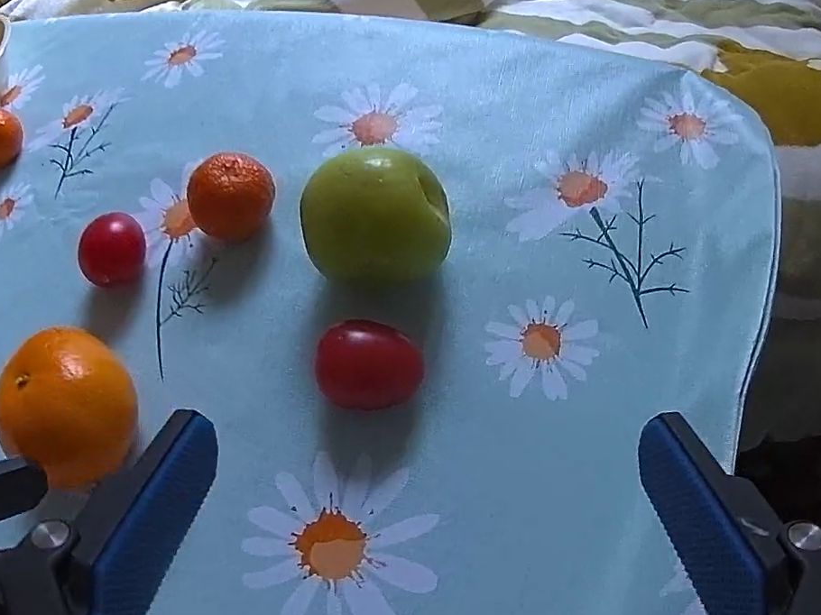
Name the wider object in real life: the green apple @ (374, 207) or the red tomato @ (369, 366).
The green apple.
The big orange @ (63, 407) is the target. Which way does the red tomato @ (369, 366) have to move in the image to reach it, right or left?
Left.
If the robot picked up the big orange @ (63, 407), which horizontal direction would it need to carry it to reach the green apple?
Right.
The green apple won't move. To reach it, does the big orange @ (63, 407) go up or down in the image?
Up.
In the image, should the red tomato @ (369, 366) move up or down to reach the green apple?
Up.
